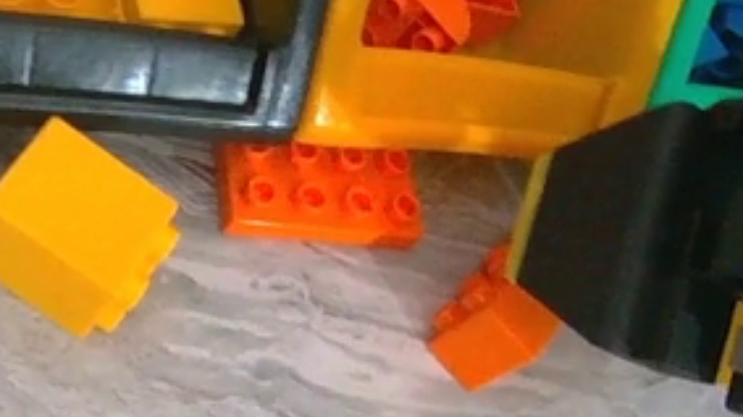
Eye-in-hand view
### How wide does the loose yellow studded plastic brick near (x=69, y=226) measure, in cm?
I'd estimate 4 cm.

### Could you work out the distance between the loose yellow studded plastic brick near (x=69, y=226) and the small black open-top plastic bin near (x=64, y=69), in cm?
approx 4 cm

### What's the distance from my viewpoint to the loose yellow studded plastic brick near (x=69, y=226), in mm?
Approximately 243 mm.

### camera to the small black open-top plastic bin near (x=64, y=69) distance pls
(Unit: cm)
The depth is 26 cm.

